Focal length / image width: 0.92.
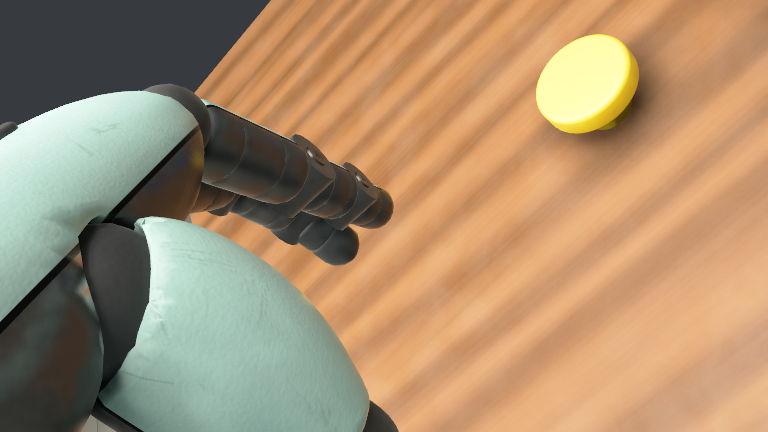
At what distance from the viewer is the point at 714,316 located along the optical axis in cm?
38.2

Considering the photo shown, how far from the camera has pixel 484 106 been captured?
565 millimetres

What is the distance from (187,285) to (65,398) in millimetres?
17

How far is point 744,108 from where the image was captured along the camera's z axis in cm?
41.7

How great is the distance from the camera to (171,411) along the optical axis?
0.076m

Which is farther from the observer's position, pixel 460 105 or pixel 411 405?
pixel 460 105

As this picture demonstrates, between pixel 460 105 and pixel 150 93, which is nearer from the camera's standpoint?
pixel 150 93

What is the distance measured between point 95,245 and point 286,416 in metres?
0.028

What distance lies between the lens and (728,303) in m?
0.380

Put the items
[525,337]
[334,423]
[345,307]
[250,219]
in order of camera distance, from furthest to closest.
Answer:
[345,307] > [525,337] > [250,219] > [334,423]

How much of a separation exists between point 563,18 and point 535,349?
25.9cm

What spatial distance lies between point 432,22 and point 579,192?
0.851 feet

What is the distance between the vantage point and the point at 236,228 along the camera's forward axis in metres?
0.742

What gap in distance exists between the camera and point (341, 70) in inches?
28.60

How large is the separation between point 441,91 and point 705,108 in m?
0.231

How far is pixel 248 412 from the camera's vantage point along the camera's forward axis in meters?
0.079

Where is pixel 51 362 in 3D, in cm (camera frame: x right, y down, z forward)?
(-3.0, 1.3, 6.3)

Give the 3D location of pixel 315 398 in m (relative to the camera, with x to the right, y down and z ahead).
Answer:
(-0.008, 0.021, 0.083)

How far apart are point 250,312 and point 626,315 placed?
375 millimetres

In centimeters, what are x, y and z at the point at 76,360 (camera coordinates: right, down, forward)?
(-2.9, 1.3, 6.6)

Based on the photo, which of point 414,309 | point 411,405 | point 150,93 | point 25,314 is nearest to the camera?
point 25,314

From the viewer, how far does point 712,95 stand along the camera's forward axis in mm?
435

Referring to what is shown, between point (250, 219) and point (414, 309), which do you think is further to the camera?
point (414, 309)
